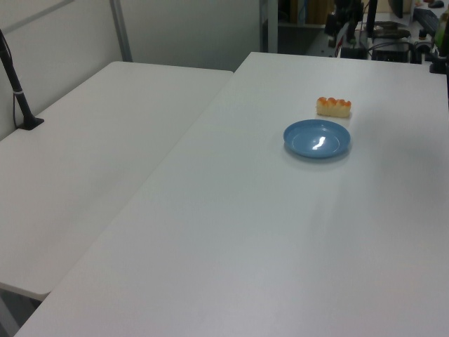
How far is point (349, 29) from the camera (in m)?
1.277
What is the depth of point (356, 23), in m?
1.253
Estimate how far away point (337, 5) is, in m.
1.177
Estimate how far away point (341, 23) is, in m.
1.197
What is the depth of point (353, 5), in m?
1.161
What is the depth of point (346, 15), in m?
1.192
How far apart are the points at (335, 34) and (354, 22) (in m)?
0.092
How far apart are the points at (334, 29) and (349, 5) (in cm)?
6.9
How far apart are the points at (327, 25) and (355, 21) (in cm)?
10.6
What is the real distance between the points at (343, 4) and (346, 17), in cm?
4.2
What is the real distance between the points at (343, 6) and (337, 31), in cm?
6.6
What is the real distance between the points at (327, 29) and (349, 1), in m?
0.089
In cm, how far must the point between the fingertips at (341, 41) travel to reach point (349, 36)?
4.3
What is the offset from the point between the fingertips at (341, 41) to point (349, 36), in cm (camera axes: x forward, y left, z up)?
2.1, -2.9, 2.3
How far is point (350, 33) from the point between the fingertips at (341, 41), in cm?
4.4
